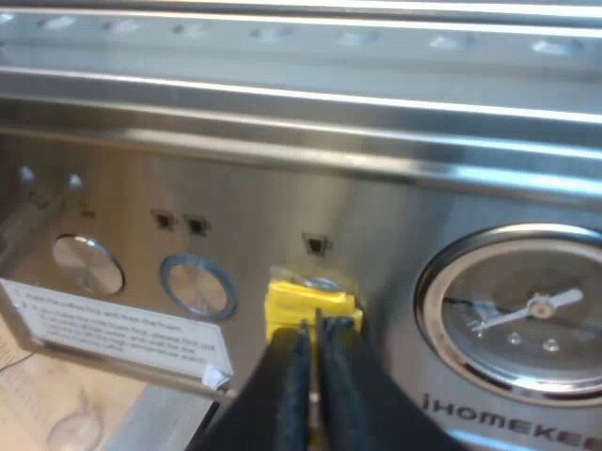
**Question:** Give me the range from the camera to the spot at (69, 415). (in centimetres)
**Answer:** 44.2 cm

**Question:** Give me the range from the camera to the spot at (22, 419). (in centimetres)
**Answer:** 44.1 cm

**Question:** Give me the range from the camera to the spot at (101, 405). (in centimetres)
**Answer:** 44.7 cm

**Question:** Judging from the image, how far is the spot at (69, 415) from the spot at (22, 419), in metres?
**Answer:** 0.036 m

